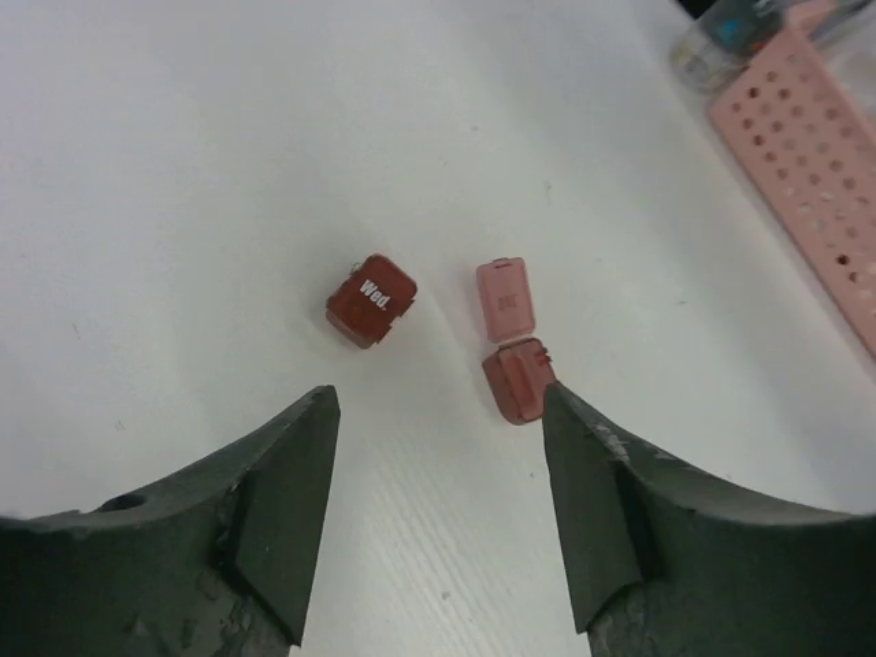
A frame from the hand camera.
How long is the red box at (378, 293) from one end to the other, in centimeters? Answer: 4.1
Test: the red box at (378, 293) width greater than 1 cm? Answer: yes
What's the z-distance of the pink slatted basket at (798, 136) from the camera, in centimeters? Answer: 36.1
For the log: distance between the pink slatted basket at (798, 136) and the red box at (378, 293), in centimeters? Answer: 31.7
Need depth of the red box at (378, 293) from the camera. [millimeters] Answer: 246
